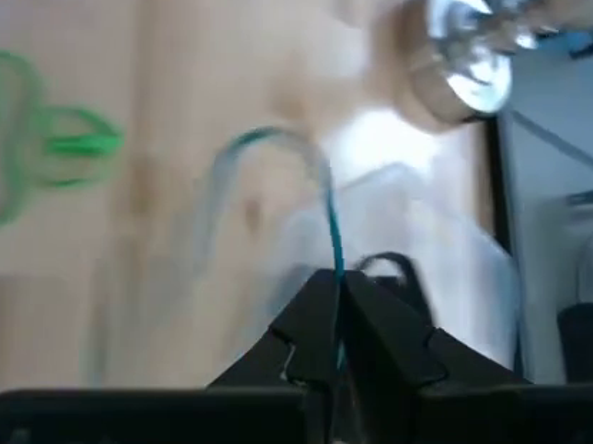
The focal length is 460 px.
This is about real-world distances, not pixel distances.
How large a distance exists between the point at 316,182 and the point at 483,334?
222 millimetres

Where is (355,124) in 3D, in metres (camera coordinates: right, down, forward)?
(0.044, -0.073, 0.346)

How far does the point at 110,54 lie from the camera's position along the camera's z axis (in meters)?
0.23

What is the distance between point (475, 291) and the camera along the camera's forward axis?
41.2 cm

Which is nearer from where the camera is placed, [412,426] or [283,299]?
[412,426]

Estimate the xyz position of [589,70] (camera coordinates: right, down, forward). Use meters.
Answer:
(2.170, -1.121, 3.360)

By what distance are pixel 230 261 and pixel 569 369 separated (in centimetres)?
271.3

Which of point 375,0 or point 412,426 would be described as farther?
point 375,0

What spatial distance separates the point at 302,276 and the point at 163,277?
90mm

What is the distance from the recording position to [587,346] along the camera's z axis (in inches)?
93.31

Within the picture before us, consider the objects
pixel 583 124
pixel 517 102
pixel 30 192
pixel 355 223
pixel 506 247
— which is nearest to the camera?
pixel 30 192

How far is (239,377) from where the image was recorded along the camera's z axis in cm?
6.1

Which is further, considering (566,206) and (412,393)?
(566,206)

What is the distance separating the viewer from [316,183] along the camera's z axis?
1.018 ft

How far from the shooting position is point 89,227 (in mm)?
215

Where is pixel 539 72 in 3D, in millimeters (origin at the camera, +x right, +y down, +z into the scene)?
(1496, -923, 2805)

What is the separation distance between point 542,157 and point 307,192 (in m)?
2.76

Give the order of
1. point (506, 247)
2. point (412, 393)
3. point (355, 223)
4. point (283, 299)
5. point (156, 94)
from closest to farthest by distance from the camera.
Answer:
point (412, 393) → point (156, 94) → point (283, 299) → point (355, 223) → point (506, 247)

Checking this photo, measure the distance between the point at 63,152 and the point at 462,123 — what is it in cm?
36.1

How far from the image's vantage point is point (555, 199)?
2.66m

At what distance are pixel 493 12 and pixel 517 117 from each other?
2.42 meters

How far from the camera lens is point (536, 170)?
8.427 feet

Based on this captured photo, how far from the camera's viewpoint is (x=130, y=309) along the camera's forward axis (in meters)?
0.22
